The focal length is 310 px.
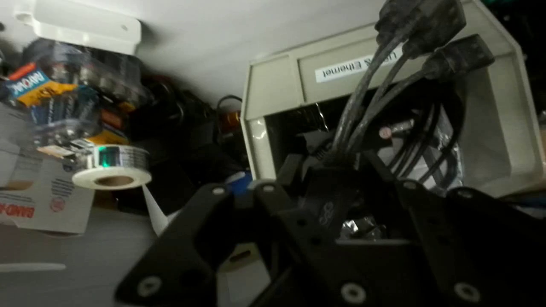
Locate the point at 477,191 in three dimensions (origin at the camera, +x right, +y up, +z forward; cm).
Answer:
(7.8, -1.4, 12.0)

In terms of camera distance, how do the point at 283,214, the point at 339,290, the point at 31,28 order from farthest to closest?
the point at 31,28, the point at 283,214, the point at 339,290

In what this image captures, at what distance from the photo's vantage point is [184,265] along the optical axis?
8.3 cm

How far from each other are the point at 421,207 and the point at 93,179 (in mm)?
286

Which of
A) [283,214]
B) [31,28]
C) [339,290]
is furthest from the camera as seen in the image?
[31,28]

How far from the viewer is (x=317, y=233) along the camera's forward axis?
0.294ft

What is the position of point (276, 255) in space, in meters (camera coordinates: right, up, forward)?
(0.001, -0.033, 0.103)

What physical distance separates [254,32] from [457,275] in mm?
278

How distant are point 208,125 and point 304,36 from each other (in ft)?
0.614

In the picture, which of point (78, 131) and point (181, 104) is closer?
point (78, 131)

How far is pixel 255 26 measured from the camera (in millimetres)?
294

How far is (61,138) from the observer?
26.5 centimetres

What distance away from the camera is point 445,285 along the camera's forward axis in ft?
0.229

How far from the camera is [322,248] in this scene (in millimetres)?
82

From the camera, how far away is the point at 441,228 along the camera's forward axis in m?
0.092

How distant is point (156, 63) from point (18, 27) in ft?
0.364

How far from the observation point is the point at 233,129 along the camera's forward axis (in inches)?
18.13

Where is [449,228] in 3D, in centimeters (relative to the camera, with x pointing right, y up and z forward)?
(5.2, -2.2, 9.3)

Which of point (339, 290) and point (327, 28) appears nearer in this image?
point (339, 290)

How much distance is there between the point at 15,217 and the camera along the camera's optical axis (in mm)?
300

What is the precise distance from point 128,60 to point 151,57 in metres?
0.027

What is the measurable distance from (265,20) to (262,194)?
21.9 cm

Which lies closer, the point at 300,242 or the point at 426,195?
the point at 300,242
